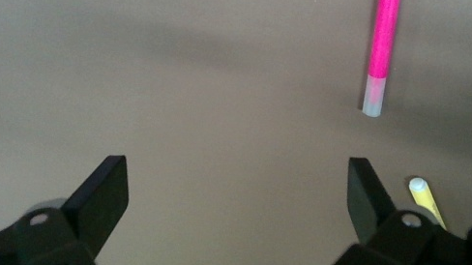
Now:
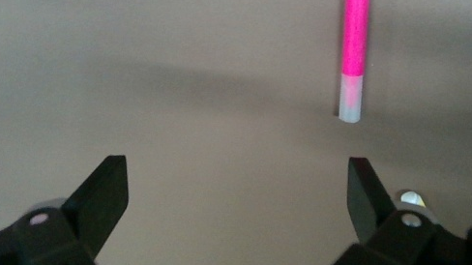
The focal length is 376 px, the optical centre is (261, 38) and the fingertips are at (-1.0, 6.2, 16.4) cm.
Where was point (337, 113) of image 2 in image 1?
[361, 108]
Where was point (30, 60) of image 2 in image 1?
[97, 45]
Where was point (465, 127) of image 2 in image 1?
[471, 126]
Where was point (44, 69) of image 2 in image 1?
[108, 53]
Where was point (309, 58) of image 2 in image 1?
[341, 58]
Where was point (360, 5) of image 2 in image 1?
[389, 19]
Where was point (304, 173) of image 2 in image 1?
[327, 156]
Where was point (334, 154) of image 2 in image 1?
[355, 142]
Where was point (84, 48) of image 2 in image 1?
[145, 38]
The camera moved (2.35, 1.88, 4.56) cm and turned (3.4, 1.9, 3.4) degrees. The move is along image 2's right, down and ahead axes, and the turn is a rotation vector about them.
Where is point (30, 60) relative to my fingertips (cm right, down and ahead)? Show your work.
Match in image 1: (97, 45)
Lens distortion: small
With the camera's turn undone = (97, 45) rotated by (-3.4, -1.9, -3.4) degrees = (83, 78)
Disparity in x = 83 - 30 = 53 px
Pixels from centre = 83 - 261 = -178 px
Depth = (focal length * move right - pixels from centre * move ahead) / disparity = (376 * 2.35 - (-178) * 4.56) / 53 = (883.6 - (-811.68)) / 53 = 1695.28 / 53 = 32.0 cm
Right of the camera ~ -19.8 cm
Down from the camera ~ 1.9 cm
From the fingertips = (right, down, depth) - fingertips = (-19.8, 1.9, 32.0) - (-1.0, 6.2, 16.4) = (-18.8, -4.3, 15.6) cm
If I closed now, would that point be between the fingertips? no
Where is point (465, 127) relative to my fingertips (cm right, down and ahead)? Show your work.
Match in image 1: (471, 126)
Lens distortion: small
With the camera's turn undone = (471, 126) rotated by (-3.4, -1.9, -3.4) degrees = (463, 136)
Disparity in y = 136 - 127 = 9 px, too small to triangulate
Estimated depth ~ 27.2 cm
Right of the camera ~ 15.0 cm
Down from the camera ~ 6.5 cm
From the fingertips = (right, down, depth) - fingertips = (15.0, 6.5, 27.2) - (-1.0, 6.2, 16.4) = (16.0, 0.3, 10.8) cm
If I closed now, would that point be between the fingertips? no
